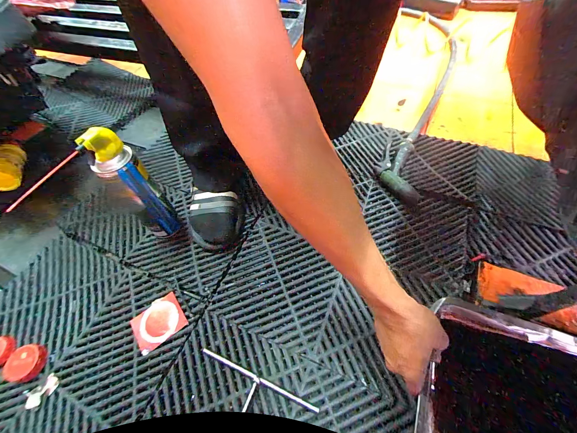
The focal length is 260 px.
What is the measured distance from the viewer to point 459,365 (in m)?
0.401

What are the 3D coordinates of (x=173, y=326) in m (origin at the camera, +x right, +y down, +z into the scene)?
(-0.202, 0.193, 0.460)

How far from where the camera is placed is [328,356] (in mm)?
420

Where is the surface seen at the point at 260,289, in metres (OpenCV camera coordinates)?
(-0.052, 0.136, 0.491)

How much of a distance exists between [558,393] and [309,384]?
310 mm

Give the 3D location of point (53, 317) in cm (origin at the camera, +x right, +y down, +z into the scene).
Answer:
(-44.3, 18.9, 49.3)

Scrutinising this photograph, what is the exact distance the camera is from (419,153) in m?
0.643

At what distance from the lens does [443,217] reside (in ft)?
1.813

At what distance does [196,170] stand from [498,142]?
733 mm

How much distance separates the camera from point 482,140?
66.0cm

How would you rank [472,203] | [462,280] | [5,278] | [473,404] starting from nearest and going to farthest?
1. [473,404]
2. [462,280]
3. [472,203]
4. [5,278]

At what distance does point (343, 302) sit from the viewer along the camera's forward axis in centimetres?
46.6

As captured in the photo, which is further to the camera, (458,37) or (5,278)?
(458,37)

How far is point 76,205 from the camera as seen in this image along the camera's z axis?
24.23 inches

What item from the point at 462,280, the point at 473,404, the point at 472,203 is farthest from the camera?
the point at 472,203

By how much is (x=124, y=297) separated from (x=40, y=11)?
0.832 metres

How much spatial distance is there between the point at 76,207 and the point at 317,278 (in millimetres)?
581

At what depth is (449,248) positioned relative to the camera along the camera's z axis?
51.4cm

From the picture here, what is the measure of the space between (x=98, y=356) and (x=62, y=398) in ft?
0.225

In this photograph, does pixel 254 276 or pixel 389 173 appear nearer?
pixel 254 276

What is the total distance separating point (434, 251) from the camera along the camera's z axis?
516 millimetres

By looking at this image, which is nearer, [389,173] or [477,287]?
[477,287]

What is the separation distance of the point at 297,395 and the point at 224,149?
454 millimetres
